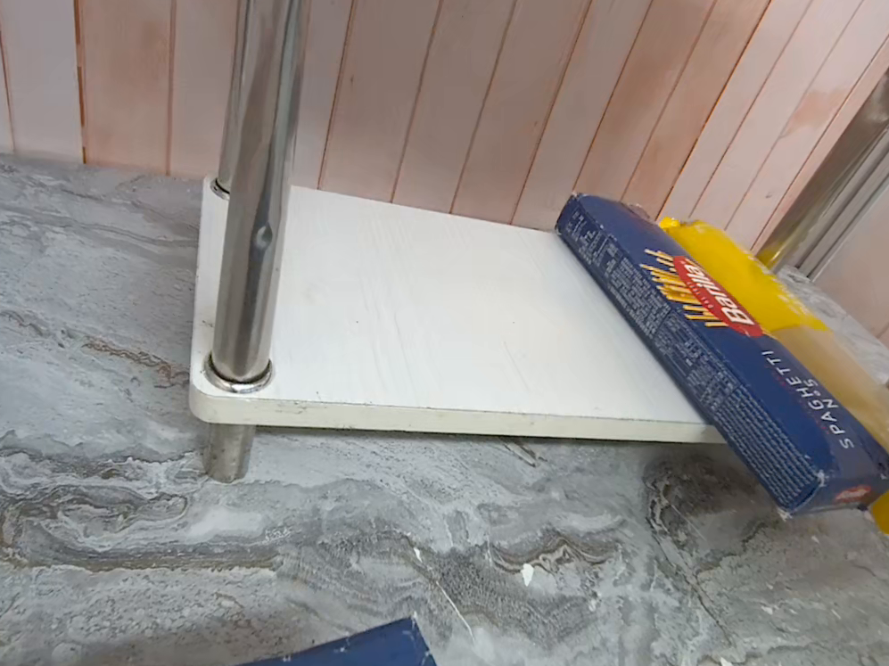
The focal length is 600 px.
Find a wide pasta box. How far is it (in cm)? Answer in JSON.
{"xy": [791, 431], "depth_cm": 31.1}
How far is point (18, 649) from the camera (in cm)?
22.8
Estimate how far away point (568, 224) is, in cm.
48.2
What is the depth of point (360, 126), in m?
0.568
